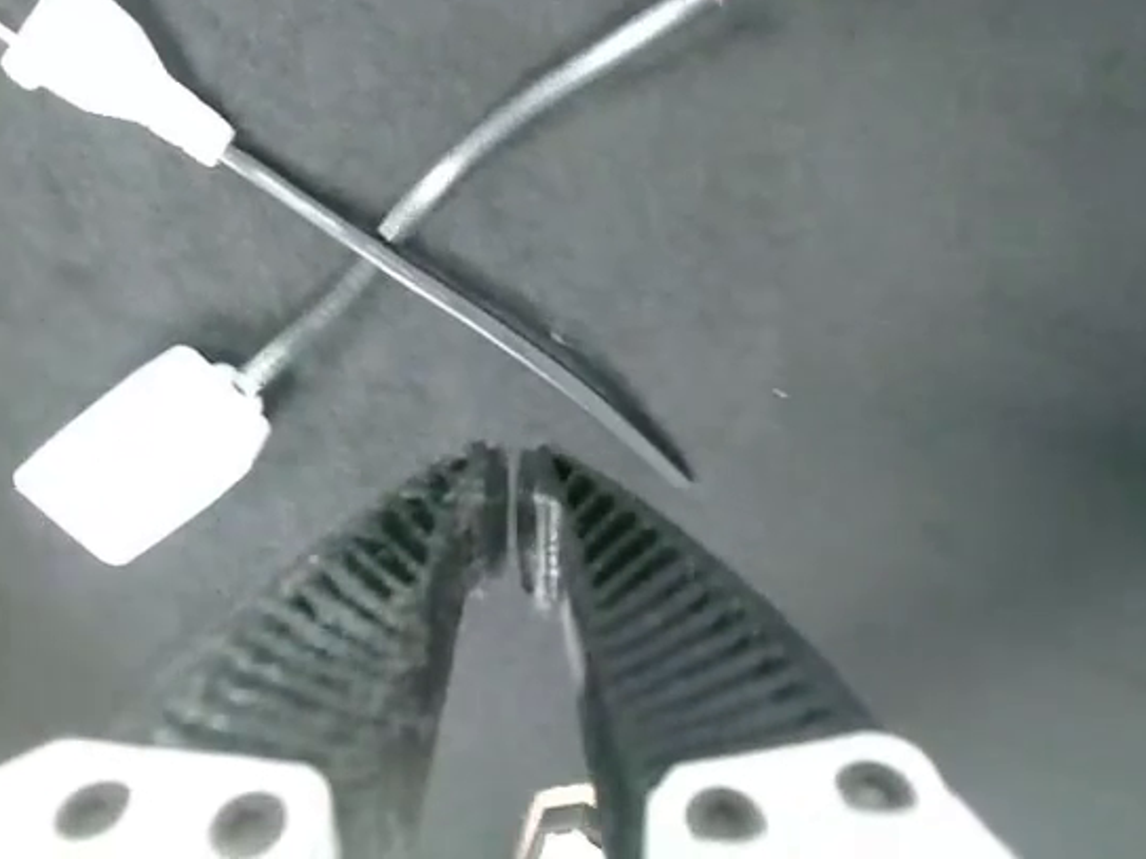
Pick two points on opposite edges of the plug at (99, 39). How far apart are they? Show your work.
Physical size ≈ 2.3 cm
Endpoints: (72, 104), (115, 1)
Size in pixels = √((115 − 72)² + (104 − 1)²) = 112 px
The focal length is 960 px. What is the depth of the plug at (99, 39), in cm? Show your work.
Distance from the camera = focal length × physical size ÷ size in pixels = 960 × 2.3 ÷ 112 = 19.7 cm
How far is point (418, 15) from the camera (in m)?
0.18
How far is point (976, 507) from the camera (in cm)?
22.6
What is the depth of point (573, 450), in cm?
22.5
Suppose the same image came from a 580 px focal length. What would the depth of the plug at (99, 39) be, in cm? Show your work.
Distance from the camera = focal length × physical size ÷ size in pixels = 580 × 2.3 ÷ 112 = 11.9 cm
